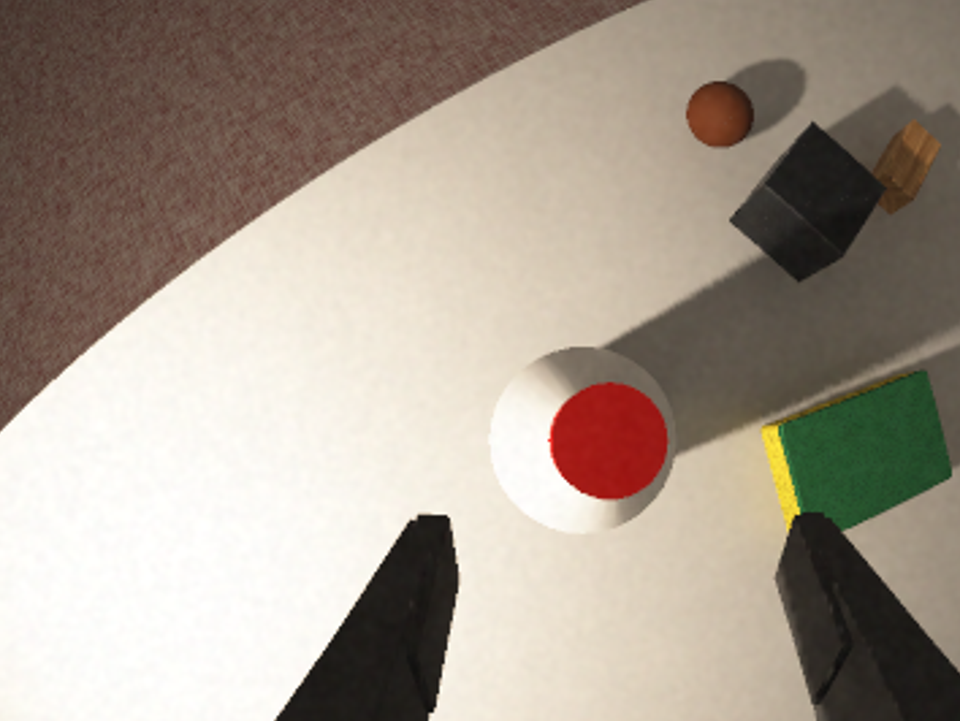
Prompt: would 10 inches of forward travel leave the gripper short of the sponge at (858, 451)
(yes/no)
Response: no

Prompt: How far is the ball from the end of the gripper fingers, in inches?
Response: approx. 11.4 inches

Prompt: How far across, left or right, is the sponge at (858, 451) from the jaws, in inches?
Response: 6.0 inches right

